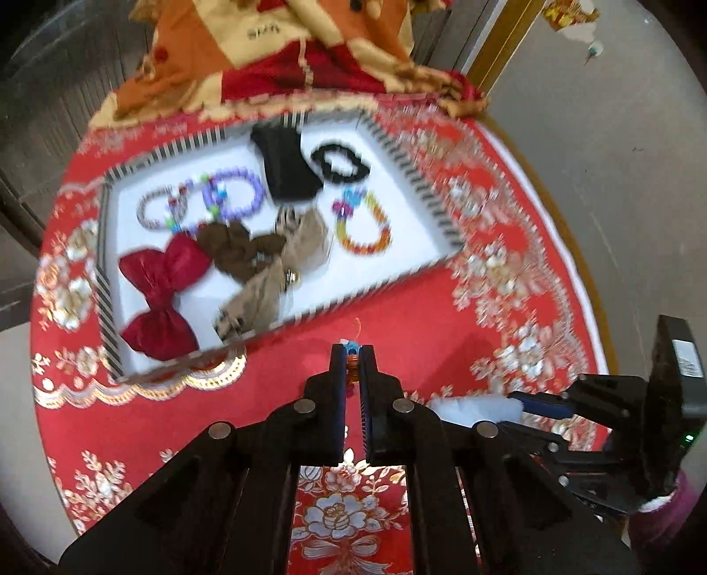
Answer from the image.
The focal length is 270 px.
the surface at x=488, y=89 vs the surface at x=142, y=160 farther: The surface at x=488, y=89.
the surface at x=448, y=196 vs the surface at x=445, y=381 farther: The surface at x=448, y=196.
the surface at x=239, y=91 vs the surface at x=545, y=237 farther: The surface at x=545, y=237.
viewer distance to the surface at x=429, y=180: 32.4 centimetres.
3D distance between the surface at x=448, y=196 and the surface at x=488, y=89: 68.8 centimetres.
